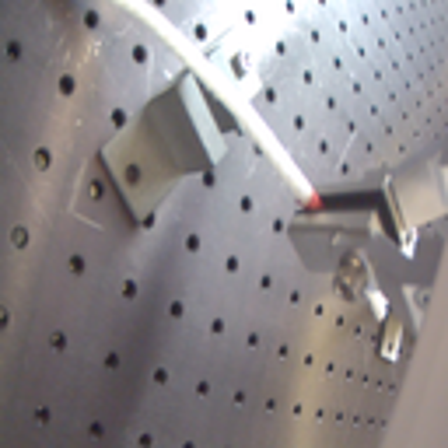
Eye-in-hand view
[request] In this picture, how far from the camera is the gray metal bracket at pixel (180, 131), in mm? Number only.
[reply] 143
